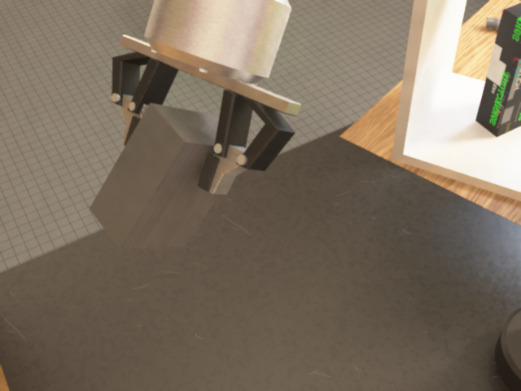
Guess how far the block at pixel (x=159, y=180) is from the lens.
12.4 inches.
How far does the point at (x=495, y=63) lie from the point of view of this shot?
31.3 inches.
Please tell me the depth of the point at (x=214, y=35) as seen from the camera.
11.7 inches.
Is it the point at (x=277, y=28) or the point at (x=473, y=76) that's closer to the camera?
The point at (x=277, y=28).
How much more depth does the point at (x=296, y=63) have than the point at (x=473, y=125)?
51.5 inches.
Does the point at (x=241, y=380) sit beyond the 50 inches mark from the camera? Return a boolean.
False
